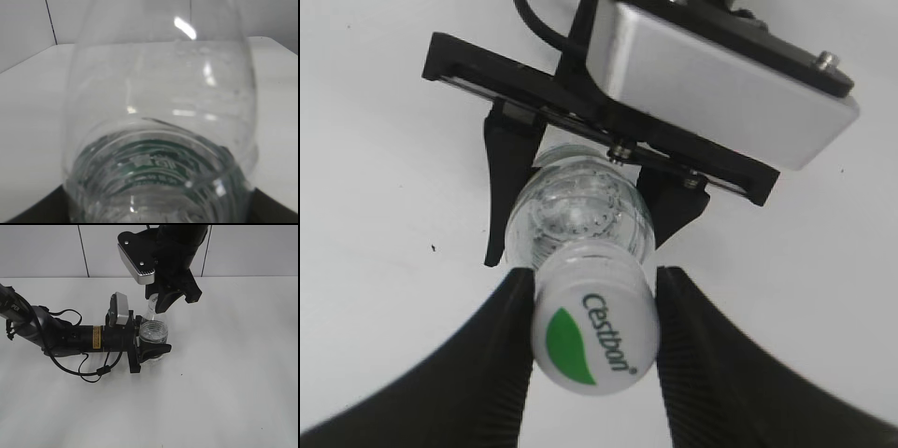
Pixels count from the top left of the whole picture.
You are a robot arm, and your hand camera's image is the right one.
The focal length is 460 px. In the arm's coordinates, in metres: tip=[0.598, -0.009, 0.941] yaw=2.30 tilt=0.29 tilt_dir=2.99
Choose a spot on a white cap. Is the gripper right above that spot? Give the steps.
White cap: at (594, 331)
Spot straight below the gripper: (597, 302)
Gap right in the image ≈ -0.005 m
Gap up in the image ≈ 0.000 m
Image right, in the arm's axes = (cos(yaw), sin(yaw)) = (cos(2.30), sin(2.30)) = (-0.666, 0.746)
Image up, in the arm's axes = (-sin(yaw), cos(yaw)) = (-0.746, -0.666)
Move = gap right × image right + gap up × image up = -0.005 × (-0.666, 0.746) + 0.000 × (-0.746, -0.666) = (0.003, -0.004) m
Target = tip + move = (0.598, -0.009) + (0.003, -0.004) = (0.601, -0.013) m
Distance to move = √(0.003² + (-0.004)²) = 0.005 m
Lined up (within 0.02 m)? 0.005 < 0.02, so yes
